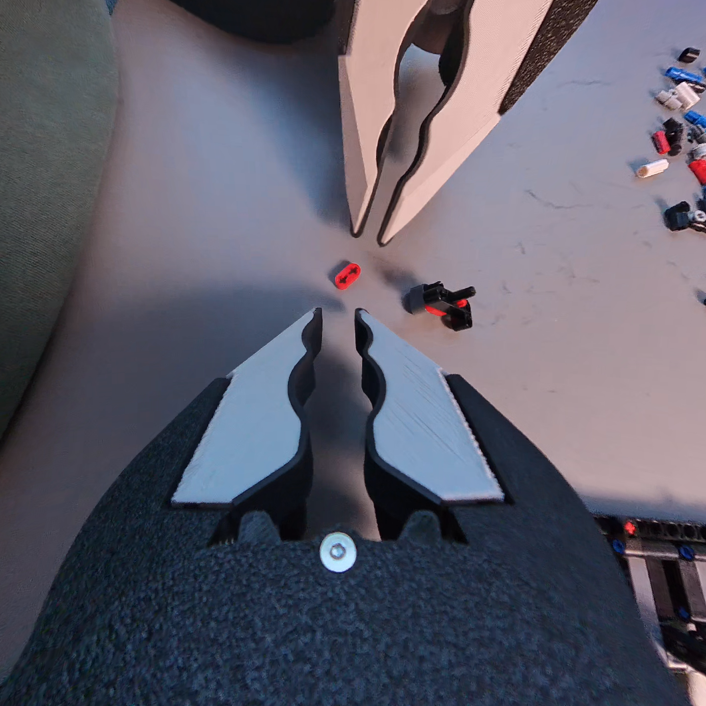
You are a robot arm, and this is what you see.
1. Can you tell me which is farther away, the surface at 691,292 or the surface at 352,699?
the surface at 691,292
2. Check whether the surface at 403,384 lies at a greater depth than the surface at 331,342.
no
3. Roughly how far is the surface at 516,260 from the surface at 403,384 in the actual scene? Report lengths in cm.
13.3 centimetres
4. Let me check the distance from the surface at 1,13 to the surface at 352,699. Report lengths in cm.
23.4 centimetres
5. Any idea how far the surface at 331,342 is from the surface at 691,292? Report lengths in cm.
21.2 centimetres
6. Does the surface at 183,502 lie beyond 10 centimetres of the camera?
no
